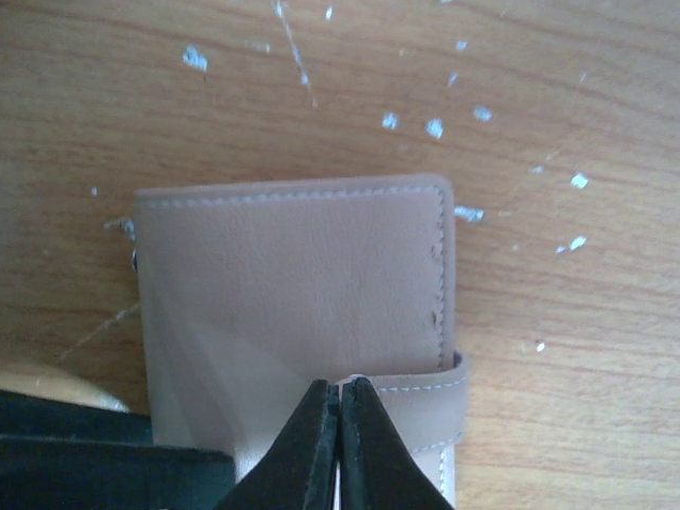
**The spot at pixel (591, 25) — depth? Answer in centimeters. Just the number.**
11.2

**Calculate the distance from the spot at pixel (113, 246) to the spot at pixel (591, 25). Answer in centimeters. Just the number.**
14.2

**Tell me how far into the scene the spot at pixel (187, 469) sits, measured from the camera. Answer in centimeters. Just the number.**
8.6

**I'd like the distance from the camera to the spot at pixel (325, 322). Answer in centimeters. Just the number.**
9.9

**From this vantage point, how far off is the spot at pixel (311, 53)? Answer in centimeters. Just the number.**
10.7

**Does the spot at pixel (113, 246) lie beyond 6 centimeters of the camera?**
yes

